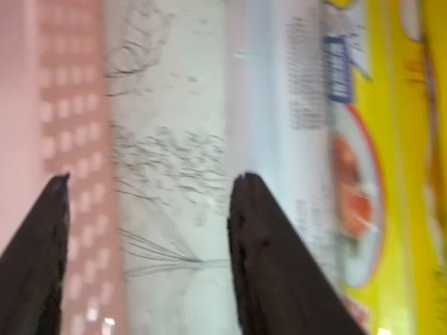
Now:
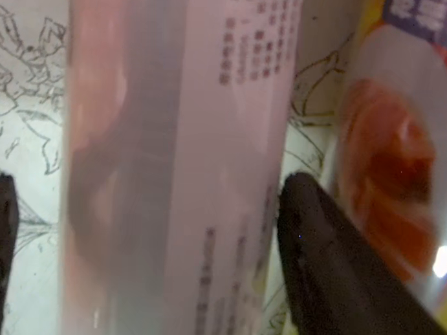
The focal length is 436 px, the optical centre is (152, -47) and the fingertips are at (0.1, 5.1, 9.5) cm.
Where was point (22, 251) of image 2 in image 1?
[190, 282]
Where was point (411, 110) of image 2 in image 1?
[343, 138]
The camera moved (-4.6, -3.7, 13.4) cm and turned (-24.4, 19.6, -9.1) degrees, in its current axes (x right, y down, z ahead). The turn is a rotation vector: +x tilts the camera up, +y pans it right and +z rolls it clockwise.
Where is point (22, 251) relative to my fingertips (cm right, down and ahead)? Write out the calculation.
Match in image 1: (190, 282)
Lens distortion: small
Without the rotation = (190, 282) rotated by (24.4, -19.6, 9.1) degrees = (12, 48)
Disparity in y = 48 − 251 = -203 px
Pixels from centre = 48 − (-47) = 95 px
Depth = (focal length × move down − pixels from centre × move ahead) / disparity = (436 × (-3.7) − 95 × 13.4) / (-203) = (-1613.2 − 1273) / (-203) = -2886.2 / (-203) = 14.2 cm
Right of the camera ≈ -4.2 cm
Down from the camera ≈ 9.1 cm
From the fingertips = (right, down, depth) − fingertips = (-4.2, 9.1, 14.2) − (0.1, 5.1, 9.5) = (-4.3, 4.0, 4.7) cm
Between the fingers? no
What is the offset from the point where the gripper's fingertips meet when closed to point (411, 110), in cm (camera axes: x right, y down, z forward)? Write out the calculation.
Match in image 1: (343, 138)
Lens distortion: small
Without the rotation = (343, 138) rotated by (24.4, -19.6, 9.1) degrees = (161, -52)
Disparity in x = 161 − 411 = -250 px
Pixels from centre = 161 − 152 = 9 px
Depth = (focal length × move right − pixels from centre × move ahead) / disparity = (436 × (-4.6) − 9 × 13.4) / (-250) = (-2005.6 − 120.6) / (-250) = -2126.2 / (-250) = 8.5 cm
Right of the camera ≈ 5.1 cm
Down from the camera ≈ 2.9 cm
From the fingertips = (right, down, depth) − fingertips = (5.1, 2.9, 8.5) − (0.1, 5.1, 9.5) = (5.0, -2.2, -1.0) cm
Between the fingers? no
